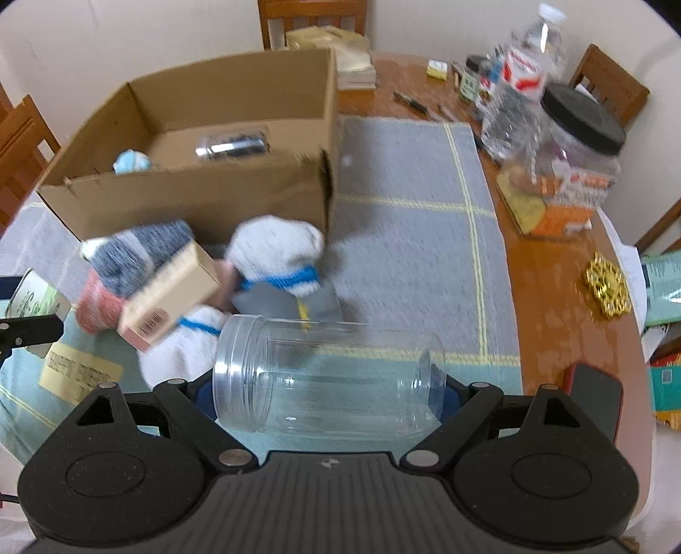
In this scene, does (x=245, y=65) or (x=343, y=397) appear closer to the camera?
(x=343, y=397)

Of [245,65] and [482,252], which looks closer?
[482,252]

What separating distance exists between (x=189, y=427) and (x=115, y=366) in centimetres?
22.5

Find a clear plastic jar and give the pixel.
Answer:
(328, 377)

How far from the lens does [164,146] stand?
0.364 meters

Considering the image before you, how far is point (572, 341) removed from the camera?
22.6 cm

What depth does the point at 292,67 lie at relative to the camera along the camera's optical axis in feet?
0.986

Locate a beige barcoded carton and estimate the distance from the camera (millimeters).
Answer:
[170,298], 185 millimeters

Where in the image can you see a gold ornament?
(609,290)

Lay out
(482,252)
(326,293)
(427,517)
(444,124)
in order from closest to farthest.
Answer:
(427,517) < (326,293) < (482,252) < (444,124)

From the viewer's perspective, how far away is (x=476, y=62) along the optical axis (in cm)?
34.7

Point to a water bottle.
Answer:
(534, 64)

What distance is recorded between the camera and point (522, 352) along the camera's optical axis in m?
0.225

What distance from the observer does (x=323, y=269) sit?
0.264 meters

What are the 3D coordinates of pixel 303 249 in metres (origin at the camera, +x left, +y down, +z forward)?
(0.018, -0.030, 0.218)

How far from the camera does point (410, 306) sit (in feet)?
0.806

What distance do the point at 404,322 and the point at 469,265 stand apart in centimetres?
8.4

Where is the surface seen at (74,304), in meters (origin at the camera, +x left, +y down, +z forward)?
(0.271, 0.013, 0.255)

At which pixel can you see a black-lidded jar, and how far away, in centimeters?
(575, 149), 18.3 centimeters

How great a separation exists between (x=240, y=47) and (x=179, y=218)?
1.153 metres

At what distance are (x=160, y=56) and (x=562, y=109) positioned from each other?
1447 mm

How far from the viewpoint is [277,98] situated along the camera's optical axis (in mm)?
341

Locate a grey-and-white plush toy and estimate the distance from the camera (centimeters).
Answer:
(135, 260), 19.3 centimeters
